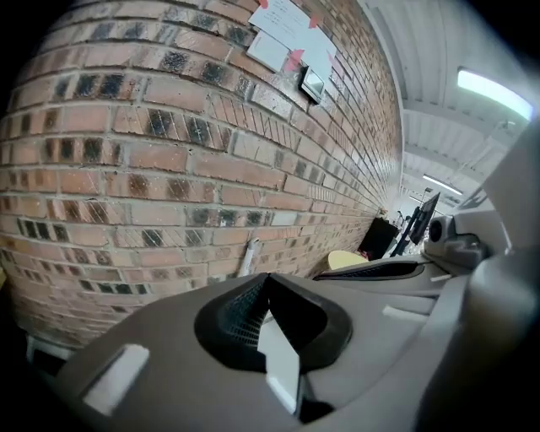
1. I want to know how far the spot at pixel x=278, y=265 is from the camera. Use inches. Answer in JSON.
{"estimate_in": 22.4}
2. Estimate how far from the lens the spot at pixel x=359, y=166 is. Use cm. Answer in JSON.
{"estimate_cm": 65.7}
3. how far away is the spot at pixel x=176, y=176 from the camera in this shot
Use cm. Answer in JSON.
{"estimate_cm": 21.2}
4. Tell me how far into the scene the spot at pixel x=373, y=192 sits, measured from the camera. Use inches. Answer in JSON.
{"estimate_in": 43.9}
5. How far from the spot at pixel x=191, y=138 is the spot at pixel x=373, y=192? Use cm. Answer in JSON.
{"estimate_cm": 153.6}
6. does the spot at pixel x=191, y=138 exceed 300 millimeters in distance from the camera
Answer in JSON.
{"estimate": false}
